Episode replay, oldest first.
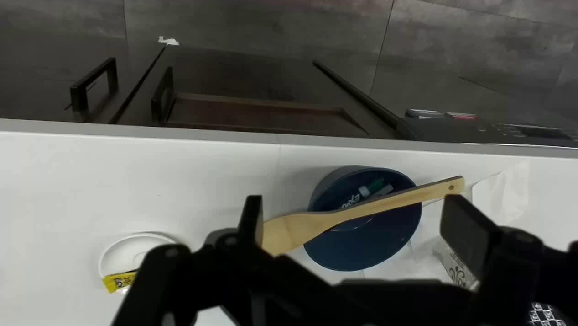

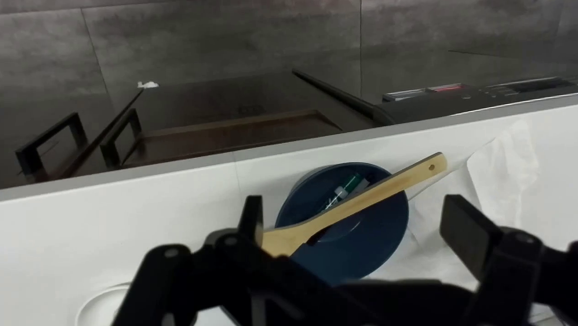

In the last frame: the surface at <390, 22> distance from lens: 1227 mm.
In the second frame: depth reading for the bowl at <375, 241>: 461 mm.
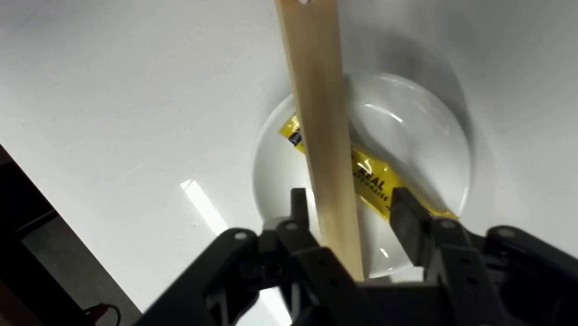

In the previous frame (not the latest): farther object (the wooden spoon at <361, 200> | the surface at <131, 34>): The surface at <131, 34>.
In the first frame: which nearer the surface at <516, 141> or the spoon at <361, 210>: The spoon at <361, 210>.
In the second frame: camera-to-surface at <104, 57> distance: 1077 mm.
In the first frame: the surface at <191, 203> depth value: 465 mm.
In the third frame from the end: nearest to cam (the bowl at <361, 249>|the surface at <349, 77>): The bowl at <361, 249>.
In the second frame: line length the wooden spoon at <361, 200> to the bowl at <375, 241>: 103 mm.
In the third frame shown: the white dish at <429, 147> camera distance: 180 mm.
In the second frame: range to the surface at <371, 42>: 1243 mm.
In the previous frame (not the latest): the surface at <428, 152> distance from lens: 471 mm.
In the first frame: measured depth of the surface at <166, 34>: 1118 mm.
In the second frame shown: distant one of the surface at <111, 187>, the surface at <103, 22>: The surface at <103, 22>.
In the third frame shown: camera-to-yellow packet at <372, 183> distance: 180 mm.
